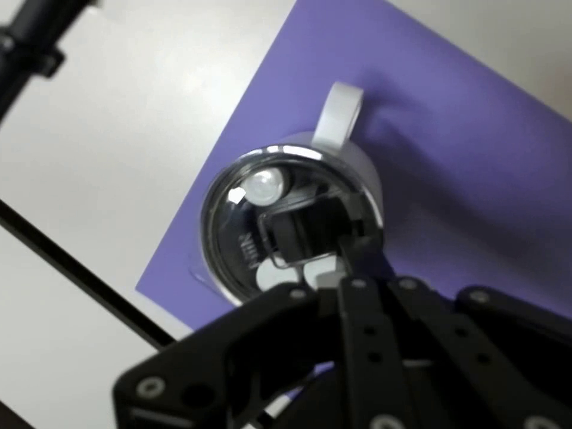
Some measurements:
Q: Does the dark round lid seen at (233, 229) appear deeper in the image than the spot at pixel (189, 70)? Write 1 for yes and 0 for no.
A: 0
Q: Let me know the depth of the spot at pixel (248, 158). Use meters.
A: 0.194 m
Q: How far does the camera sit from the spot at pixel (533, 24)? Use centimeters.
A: 24.1 cm
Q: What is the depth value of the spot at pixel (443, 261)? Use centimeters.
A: 28.2 cm
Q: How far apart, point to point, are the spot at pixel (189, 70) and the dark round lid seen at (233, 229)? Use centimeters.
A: 13.5 cm
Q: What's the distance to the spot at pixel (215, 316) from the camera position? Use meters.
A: 0.328 m
